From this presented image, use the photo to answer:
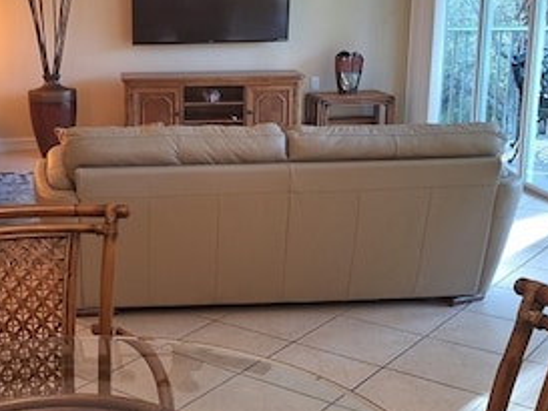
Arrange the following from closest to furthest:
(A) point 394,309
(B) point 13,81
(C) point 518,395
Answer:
(C) point 518,395, (A) point 394,309, (B) point 13,81

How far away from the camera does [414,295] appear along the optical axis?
366 centimetres

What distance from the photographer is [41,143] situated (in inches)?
257

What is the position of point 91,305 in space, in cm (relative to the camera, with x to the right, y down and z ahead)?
(-76, 42, 338)

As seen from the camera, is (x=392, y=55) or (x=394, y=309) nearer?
(x=394, y=309)

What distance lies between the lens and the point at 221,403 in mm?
1855

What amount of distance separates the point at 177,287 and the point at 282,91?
3.65 metres

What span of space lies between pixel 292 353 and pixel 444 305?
34.0 inches

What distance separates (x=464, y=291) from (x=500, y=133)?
695 millimetres

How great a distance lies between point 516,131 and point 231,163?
3.37m

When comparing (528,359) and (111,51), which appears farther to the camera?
(111,51)

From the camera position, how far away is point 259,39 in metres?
6.97

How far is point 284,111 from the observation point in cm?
687

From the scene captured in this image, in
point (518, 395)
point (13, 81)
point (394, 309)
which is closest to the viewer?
point (518, 395)

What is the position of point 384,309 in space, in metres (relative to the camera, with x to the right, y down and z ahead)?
(0.46, 0.44, 3.64)

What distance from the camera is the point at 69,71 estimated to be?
267 inches

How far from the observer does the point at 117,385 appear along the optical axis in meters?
1.88

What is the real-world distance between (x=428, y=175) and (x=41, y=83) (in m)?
4.31

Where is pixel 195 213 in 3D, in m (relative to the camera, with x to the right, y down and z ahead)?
(-0.32, 0.03, 3.29)

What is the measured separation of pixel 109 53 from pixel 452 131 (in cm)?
408

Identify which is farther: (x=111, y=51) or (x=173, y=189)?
(x=111, y=51)

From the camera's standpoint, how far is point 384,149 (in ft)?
11.1

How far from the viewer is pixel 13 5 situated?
6.55 meters
